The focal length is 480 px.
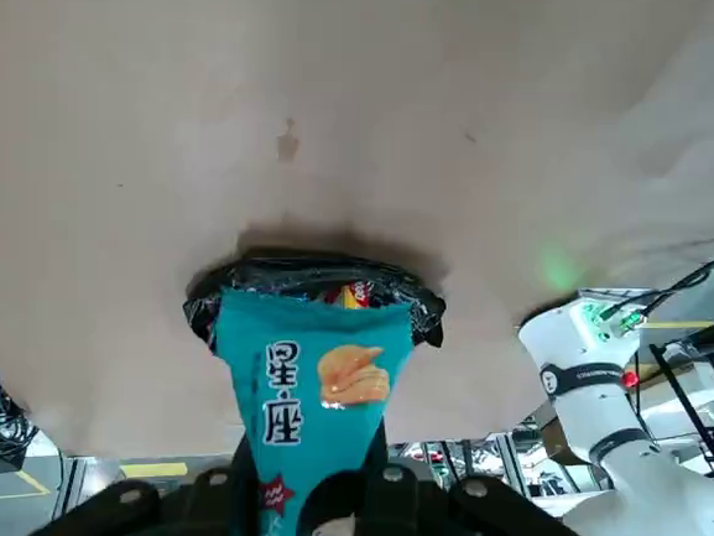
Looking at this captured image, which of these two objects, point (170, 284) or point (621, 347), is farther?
point (621, 347)

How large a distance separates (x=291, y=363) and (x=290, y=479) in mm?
29

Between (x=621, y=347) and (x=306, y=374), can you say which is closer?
(x=306, y=374)

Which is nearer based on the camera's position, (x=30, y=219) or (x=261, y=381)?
(x=261, y=381)

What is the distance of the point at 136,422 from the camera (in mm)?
1051

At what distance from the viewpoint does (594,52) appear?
471 millimetres

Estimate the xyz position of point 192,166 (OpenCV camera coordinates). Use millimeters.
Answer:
(-181, -112, 521)

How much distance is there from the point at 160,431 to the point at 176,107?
883 mm

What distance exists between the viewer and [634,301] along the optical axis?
80.5 cm

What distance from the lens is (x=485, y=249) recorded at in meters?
0.70

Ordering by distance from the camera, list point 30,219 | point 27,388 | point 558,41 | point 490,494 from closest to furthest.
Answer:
point 490,494 < point 558,41 < point 30,219 < point 27,388

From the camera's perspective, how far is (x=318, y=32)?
423mm

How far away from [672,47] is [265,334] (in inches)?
21.15

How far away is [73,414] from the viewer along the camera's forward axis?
3.219ft

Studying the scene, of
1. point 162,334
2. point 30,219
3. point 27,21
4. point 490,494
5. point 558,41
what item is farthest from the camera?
point 162,334

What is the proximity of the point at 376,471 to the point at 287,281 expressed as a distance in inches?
19.98

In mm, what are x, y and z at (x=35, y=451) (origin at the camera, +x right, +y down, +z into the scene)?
(-775, 442, 1133)

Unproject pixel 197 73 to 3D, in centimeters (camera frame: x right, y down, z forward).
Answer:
(-14.9, -18.1, 43.9)

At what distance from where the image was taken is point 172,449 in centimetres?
120.9

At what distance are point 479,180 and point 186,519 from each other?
0.55 metres

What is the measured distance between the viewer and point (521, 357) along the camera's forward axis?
994mm

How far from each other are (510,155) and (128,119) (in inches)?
16.51

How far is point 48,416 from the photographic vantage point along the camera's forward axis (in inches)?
38.53
